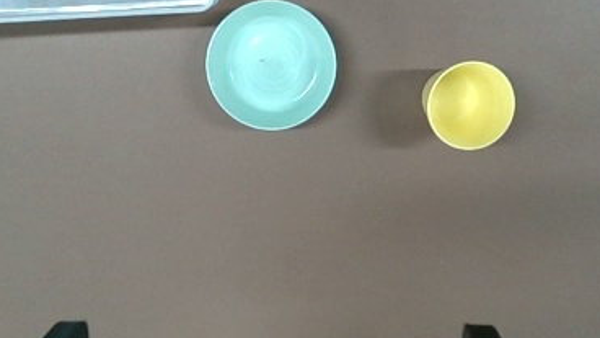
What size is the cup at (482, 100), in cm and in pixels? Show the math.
Real span ≈ 7.6 cm
Edges: (429, 120), (512, 90)
Span in pixels = sqrt((512 - 429)^2 + (120 - 90)^2) = 88 px
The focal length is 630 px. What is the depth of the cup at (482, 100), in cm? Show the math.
Distance = focal length * real span / span in pixels = 630 * 7.6 / 88 = 54.4 cm
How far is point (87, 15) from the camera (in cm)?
60.0
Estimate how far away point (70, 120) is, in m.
0.627
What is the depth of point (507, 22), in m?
0.620
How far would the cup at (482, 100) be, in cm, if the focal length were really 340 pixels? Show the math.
Distance = focal length * real span / span in pixels = 340 * 7.6 / 88 = 29.4 cm
